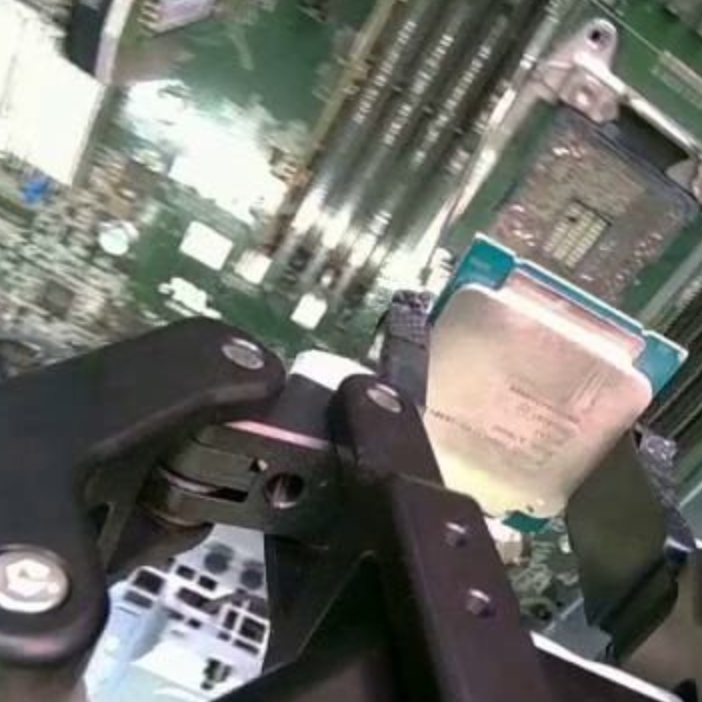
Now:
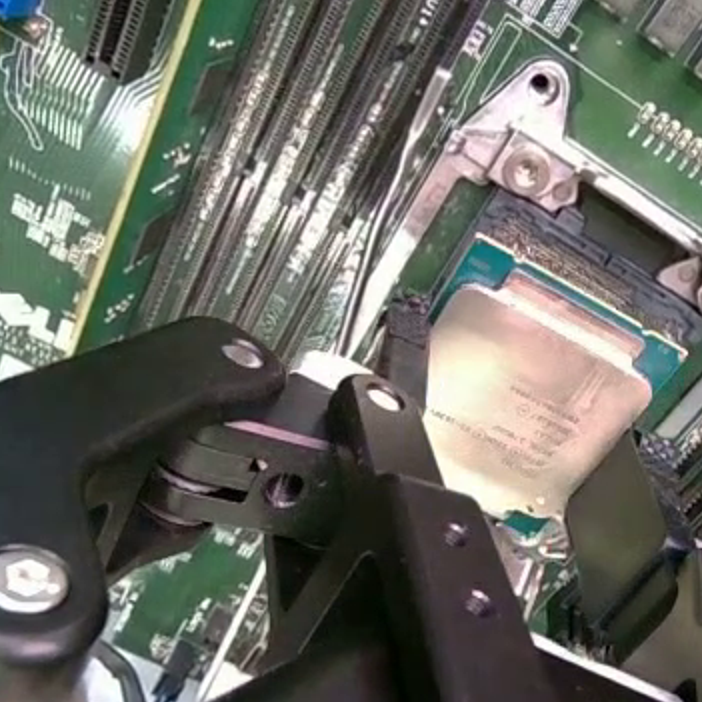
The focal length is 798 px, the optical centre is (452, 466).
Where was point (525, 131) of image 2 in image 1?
[585, 66]
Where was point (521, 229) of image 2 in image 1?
[577, 134]
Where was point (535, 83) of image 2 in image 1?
[592, 36]
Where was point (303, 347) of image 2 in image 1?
[417, 219]
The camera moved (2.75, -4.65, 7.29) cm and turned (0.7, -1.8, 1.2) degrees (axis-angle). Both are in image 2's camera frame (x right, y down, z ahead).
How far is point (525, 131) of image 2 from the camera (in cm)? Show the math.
Match in image 1: (585, 66)
Lens distortion: small
Corrected for the turn = (585, 66) rotated by (-0.7, 1.8, -1.2) degrees = (602, 73)
Shift in x = 602 - 525 = 77 px
Pixels from centre = 602 - 452 = 150 px
Depth = (focal length · move right - pixels from centre · move ahead) / shift = (798 · 2.75 - 150 · 7.29) / 77 = (2194.5 - 1093.5) / 77 = 1101 / 77 = 14.3 cm
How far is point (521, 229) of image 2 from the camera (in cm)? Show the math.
Match in image 1: (577, 134)
Lens distortion: small
Corrected for the turn = (577, 134) rotated by (-0.7, 1.8, -1.2) degrees = (595, 141)
Shift in y = 141 - 229 = -88 px
Pixels from centre = 141 - 466 = -325 px
Depth = (focal length · move down - pixels from centre · move ahead) / shift = (798 · (-4.65) - (-325) · 7.29) / (-88) = (-3710.7 - (-2369.25)) / (-88) = -1341.45 / (-88) = 15.2 cm
